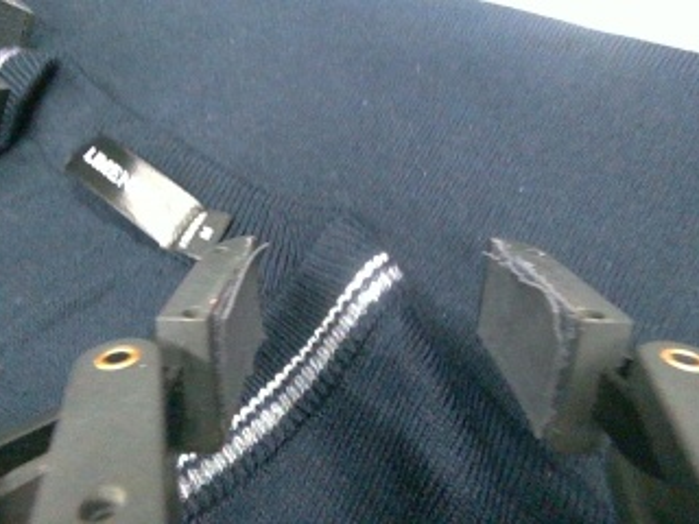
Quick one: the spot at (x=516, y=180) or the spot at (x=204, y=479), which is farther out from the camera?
The spot at (x=516, y=180).

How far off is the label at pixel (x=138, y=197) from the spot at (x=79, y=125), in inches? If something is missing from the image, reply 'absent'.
2.0 inches.

